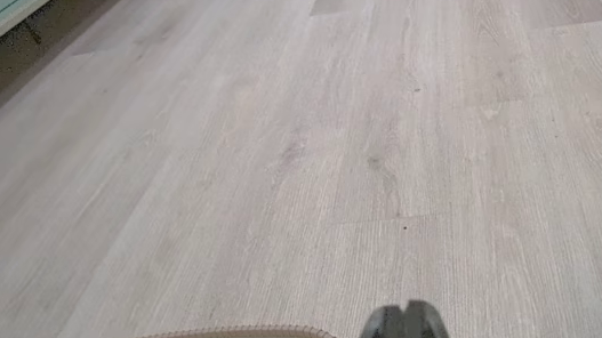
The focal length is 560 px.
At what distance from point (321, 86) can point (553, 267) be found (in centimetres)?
74.1

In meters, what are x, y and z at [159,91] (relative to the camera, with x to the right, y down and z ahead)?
(-0.334, -0.180, 1.477)

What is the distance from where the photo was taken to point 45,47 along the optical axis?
2042 mm

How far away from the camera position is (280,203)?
0.954 m

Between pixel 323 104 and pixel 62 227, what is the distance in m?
0.539

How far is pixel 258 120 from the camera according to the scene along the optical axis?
122.0 centimetres

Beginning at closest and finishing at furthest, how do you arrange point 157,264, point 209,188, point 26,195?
point 157,264
point 209,188
point 26,195

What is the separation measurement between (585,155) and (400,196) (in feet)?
0.979

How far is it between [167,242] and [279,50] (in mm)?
720

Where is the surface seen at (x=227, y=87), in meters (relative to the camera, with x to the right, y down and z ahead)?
(-0.165, -0.186, 1.403)

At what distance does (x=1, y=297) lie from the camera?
953mm

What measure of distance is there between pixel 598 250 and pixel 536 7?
34.34 inches

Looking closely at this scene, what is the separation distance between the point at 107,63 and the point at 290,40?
1.802 feet

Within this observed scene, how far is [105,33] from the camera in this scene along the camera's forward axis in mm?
1995

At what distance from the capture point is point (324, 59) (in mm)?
1406

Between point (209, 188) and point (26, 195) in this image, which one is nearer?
point (209, 188)

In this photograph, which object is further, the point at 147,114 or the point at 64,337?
the point at 147,114

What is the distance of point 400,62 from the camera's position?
4.241 ft

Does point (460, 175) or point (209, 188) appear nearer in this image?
point (460, 175)

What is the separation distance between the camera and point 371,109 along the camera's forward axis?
1.141 meters

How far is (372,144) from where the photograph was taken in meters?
1.029

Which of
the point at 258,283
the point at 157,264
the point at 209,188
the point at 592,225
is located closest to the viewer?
the point at 592,225

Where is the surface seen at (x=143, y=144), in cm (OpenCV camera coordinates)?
(-32.2, -4.6, 127.0)
